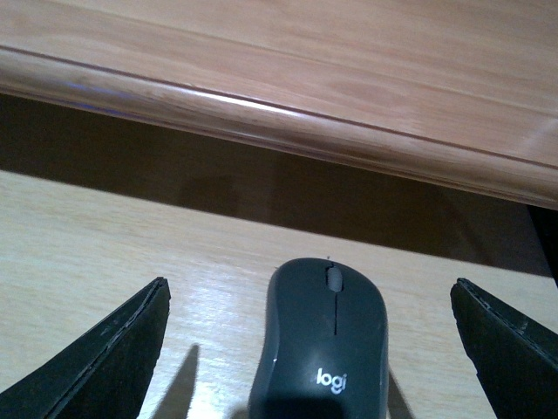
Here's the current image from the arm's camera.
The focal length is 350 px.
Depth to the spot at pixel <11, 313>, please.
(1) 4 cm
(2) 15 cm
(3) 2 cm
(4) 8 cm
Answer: 2
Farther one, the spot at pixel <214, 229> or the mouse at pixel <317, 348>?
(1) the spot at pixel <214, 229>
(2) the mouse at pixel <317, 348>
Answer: 1
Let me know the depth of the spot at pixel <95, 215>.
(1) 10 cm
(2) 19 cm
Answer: 2
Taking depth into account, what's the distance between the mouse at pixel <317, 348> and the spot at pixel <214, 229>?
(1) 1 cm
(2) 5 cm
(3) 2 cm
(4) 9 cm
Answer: 4
